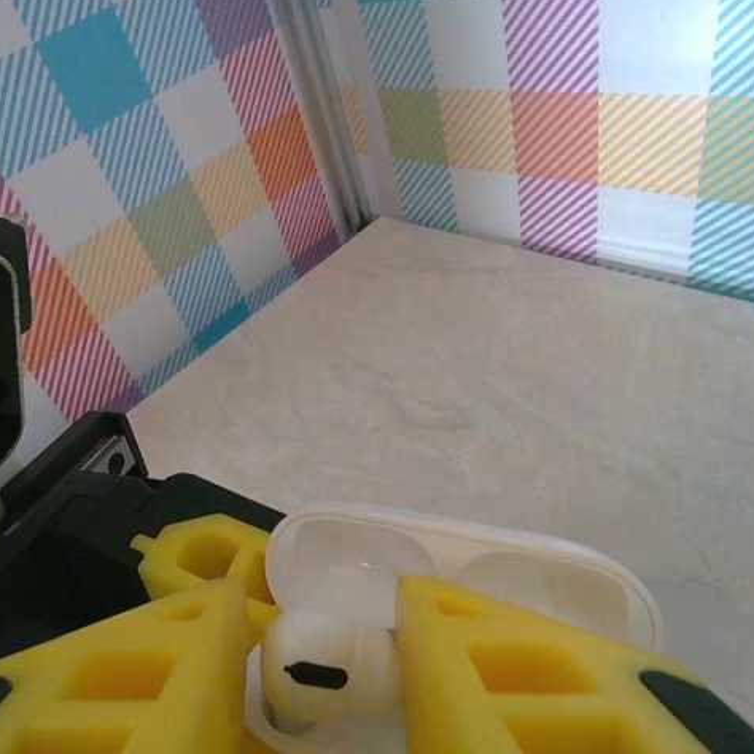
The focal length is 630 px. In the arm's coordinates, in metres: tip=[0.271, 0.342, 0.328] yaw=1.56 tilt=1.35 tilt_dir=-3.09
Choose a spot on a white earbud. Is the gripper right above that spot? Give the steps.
White earbud: pixel (320, 665)
Spot straight below the gripper: (319, 610)
Error right in the image ≈ 0.000 m
Error up in the image ≈ -0.009 m
Image right, in the arm's axes = (cos(yaw), sin(yaw)) = (cos(1.56), sin(1.56)) = (0.011, 1.000)
Image up, in the arm's axes = (-sin(yaw), cos(yaw)) = (-1.000, 0.011)
Move = error right × image right + error up × image up = 0.000 × (0.011, 1.000) + (-0.009) × (-1.000, 0.011) = (0.009, 0.000) m
New position = tip + move = (0.271, 0.342) + (0.009, 0.000) = (0.280, 0.342) m
Distance to move = √(0.009² + 0.000²) = 0.009 m
Lined up (within 0.02 m)? 0.009 < 0.02, so yes
